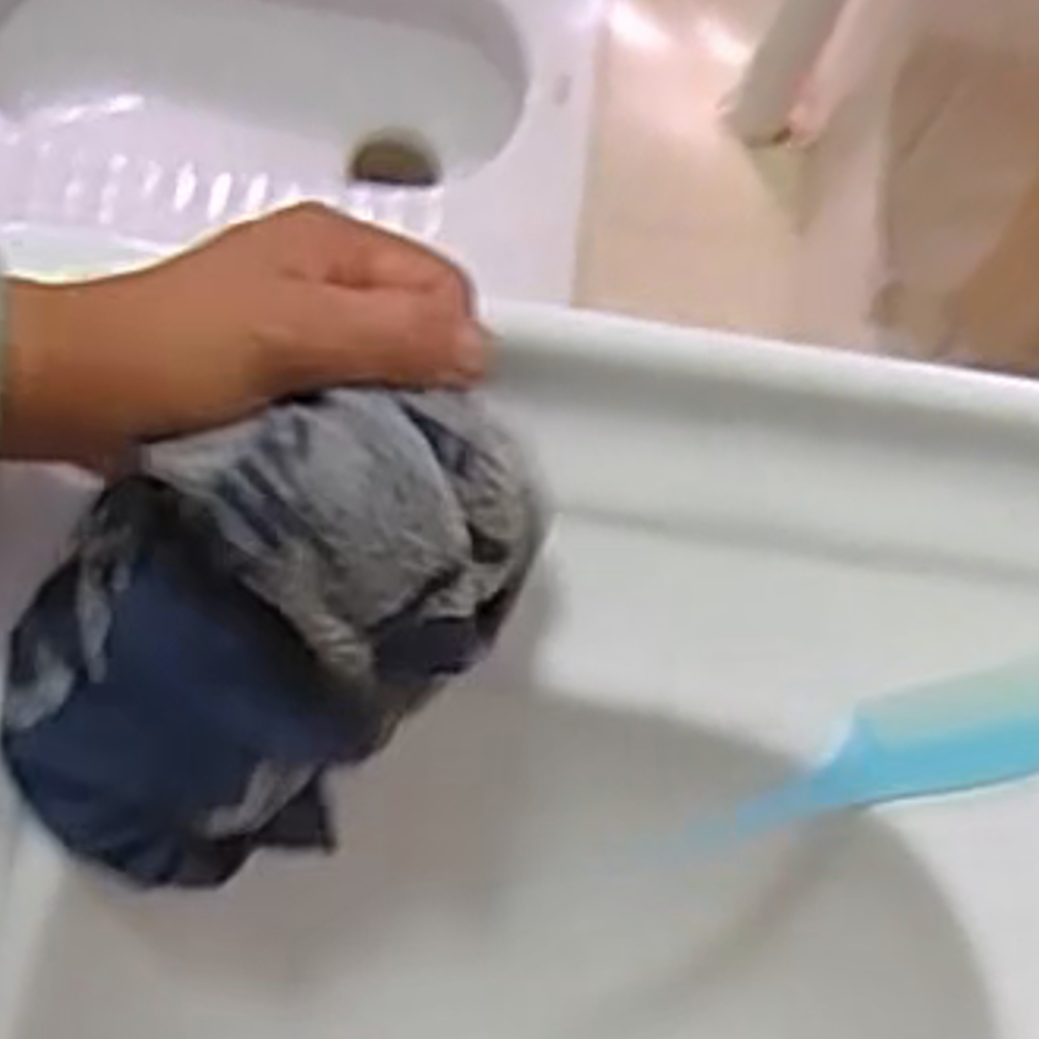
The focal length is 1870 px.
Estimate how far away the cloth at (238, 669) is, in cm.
53.2
